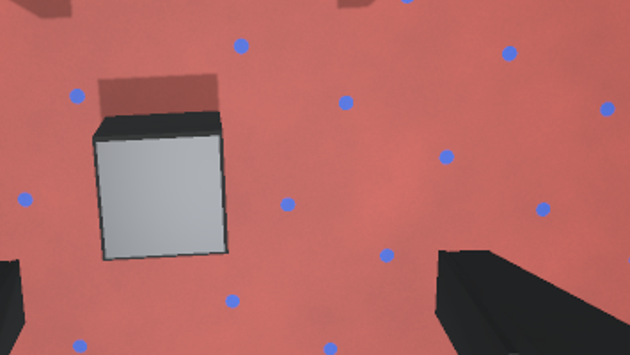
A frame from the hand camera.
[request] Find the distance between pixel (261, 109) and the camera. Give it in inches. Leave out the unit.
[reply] 9.4
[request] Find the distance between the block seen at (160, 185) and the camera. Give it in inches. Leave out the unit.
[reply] 8.1
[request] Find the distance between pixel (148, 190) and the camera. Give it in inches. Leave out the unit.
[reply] 8.1
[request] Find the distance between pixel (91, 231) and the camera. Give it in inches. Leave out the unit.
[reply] 9.5
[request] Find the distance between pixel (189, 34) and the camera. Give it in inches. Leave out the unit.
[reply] 9.1
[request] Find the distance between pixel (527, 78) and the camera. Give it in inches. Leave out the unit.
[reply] 9.8
